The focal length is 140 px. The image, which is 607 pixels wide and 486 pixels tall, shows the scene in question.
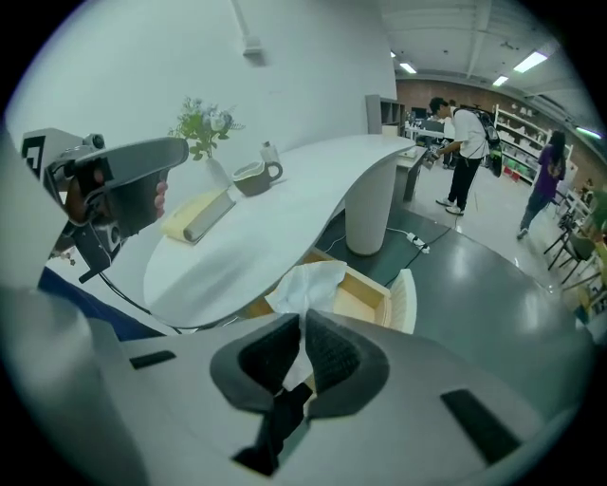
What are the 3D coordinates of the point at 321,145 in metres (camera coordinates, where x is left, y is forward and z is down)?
(-0.093, 0.646, -0.488)

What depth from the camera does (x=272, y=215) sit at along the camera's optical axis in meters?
0.271

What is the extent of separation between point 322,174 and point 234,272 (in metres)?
0.319

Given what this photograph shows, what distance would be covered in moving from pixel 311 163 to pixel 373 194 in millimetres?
389

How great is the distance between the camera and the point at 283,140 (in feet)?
2.164

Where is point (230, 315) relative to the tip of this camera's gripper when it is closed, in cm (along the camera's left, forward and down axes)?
(8.0, 4.3, 3.5)

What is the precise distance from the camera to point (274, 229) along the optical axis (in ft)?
0.784

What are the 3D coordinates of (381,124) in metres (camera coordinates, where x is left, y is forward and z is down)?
(-0.685, 0.957, -1.027)

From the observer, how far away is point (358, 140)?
0.625 m

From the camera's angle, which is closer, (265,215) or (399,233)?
(265,215)

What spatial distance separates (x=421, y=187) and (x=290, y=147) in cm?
222.6

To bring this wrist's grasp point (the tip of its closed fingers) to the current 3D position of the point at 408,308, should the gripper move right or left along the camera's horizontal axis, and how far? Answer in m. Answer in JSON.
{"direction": "right", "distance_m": 0.150}

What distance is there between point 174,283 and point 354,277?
35.4cm

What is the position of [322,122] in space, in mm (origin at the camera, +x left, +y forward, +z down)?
(-123, 757, -759)

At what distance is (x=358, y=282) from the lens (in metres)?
0.284

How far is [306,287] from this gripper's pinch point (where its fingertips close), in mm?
21

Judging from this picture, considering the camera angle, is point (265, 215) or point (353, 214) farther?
point (353, 214)

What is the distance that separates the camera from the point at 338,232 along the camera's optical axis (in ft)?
4.065

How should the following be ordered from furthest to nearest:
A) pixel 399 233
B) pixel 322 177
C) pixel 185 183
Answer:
1. pixel 399 233
2. pixel 185 183
3. pixel 322 177

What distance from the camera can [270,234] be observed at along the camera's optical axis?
0.231m

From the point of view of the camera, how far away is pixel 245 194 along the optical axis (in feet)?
1.189

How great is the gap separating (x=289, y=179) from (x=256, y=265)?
0.283 meters

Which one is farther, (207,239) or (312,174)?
(312,174)

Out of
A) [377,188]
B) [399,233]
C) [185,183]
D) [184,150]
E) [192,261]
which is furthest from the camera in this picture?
[399,233]

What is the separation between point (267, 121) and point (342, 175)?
1.798ft

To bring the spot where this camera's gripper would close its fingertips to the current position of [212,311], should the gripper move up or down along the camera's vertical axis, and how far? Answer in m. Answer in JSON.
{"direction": "down", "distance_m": 0.036}

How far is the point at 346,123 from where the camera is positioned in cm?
87.8
